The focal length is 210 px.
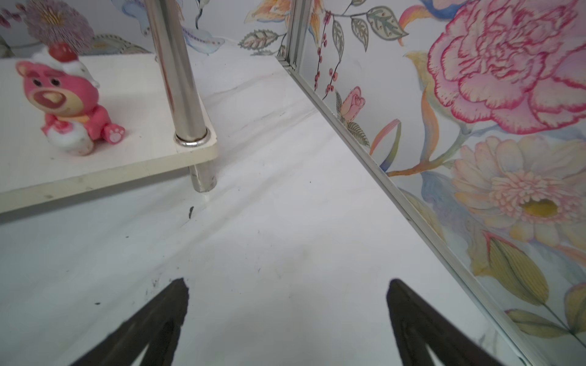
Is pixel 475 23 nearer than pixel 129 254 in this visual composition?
No

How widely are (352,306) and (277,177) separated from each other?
14.8 cm

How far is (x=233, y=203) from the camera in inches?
8.90

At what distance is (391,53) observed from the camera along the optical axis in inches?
12.27

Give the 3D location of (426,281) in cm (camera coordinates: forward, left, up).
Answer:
(20.1, -13.9, -10.0)

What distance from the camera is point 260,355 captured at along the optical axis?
0.491 feet

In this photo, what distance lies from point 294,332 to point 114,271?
155 millimetres

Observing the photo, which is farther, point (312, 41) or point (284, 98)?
point (312, 41)

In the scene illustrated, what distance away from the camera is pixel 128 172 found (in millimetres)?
161

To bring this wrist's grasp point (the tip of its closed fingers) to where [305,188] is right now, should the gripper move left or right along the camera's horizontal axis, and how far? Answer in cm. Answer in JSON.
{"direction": "right", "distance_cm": 2.6}

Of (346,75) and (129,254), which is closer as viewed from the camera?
(129,254)

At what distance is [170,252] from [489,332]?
0.951 ft

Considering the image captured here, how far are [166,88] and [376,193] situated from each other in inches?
9.80

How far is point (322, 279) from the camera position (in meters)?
0.189

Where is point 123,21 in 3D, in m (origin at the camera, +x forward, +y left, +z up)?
(0.408, 0.324, 0.282)

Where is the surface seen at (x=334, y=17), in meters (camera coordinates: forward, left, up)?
(0.410, -0.098, 0.292)

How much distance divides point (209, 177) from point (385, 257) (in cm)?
20.0

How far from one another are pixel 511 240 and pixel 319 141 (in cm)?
24.4

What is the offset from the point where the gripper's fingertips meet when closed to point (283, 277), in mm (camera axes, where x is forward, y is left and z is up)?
(91, 1, -38)

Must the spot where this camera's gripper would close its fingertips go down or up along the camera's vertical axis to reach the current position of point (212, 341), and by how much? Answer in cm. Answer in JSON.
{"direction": "down", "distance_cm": 6.6}

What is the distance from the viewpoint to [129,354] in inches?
2.44

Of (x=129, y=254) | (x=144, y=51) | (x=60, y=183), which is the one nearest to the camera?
(x=60, y=183)

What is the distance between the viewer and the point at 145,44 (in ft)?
1.450

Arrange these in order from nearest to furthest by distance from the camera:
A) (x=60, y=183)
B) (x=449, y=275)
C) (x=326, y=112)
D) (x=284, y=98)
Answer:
(x=60, y=183)
(x=449, y=275)
(x=284, y=98)
(x=326, y=112)

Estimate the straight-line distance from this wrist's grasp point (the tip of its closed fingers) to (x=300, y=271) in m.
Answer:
0.104

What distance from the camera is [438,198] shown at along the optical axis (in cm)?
28.5

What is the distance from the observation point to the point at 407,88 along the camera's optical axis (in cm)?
29.9
